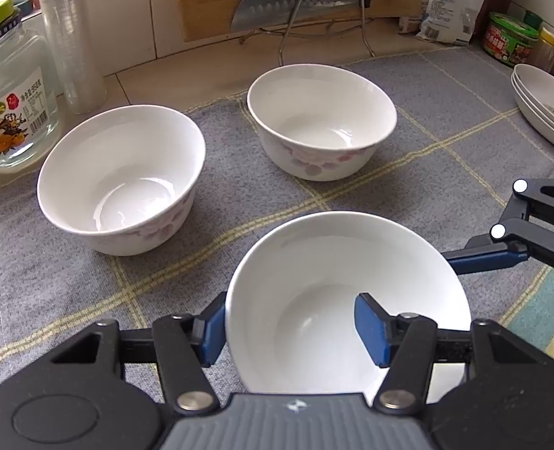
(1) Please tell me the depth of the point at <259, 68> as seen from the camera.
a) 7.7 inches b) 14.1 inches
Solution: b
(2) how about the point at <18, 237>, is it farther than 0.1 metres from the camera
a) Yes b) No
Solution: a
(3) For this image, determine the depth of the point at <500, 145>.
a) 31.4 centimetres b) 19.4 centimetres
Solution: a
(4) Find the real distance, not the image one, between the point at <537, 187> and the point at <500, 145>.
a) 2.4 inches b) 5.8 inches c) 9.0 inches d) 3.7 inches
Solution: c
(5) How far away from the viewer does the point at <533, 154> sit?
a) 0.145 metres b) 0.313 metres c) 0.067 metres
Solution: b
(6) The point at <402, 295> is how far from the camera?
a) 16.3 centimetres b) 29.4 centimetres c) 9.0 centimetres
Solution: a
